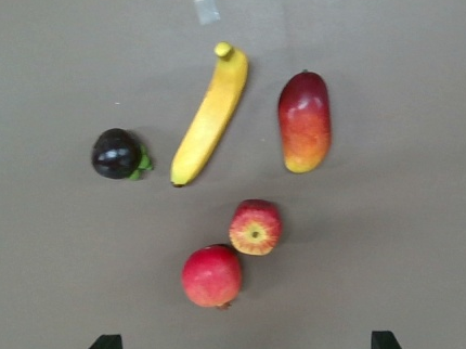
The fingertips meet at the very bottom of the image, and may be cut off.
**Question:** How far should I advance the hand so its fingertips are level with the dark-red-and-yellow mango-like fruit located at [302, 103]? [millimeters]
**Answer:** 330 mm.

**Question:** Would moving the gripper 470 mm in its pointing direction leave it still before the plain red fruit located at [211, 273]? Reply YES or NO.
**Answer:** NO.

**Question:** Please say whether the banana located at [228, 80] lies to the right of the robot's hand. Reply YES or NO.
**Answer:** NO.

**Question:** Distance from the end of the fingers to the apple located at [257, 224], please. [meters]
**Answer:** 0.349 m.

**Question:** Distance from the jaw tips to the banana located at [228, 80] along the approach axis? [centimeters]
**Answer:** 34.3 cm.

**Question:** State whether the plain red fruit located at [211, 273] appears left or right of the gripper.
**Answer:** Left.

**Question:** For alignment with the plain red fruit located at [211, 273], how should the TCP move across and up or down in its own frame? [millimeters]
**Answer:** Left by 71 mm, down by 83 mm.

